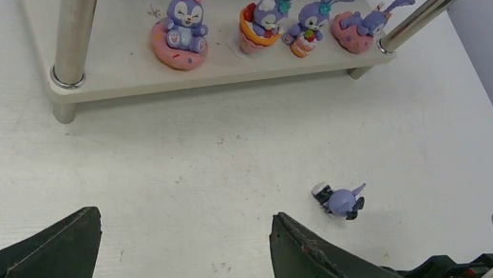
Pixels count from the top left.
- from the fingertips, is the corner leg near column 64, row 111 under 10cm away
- no
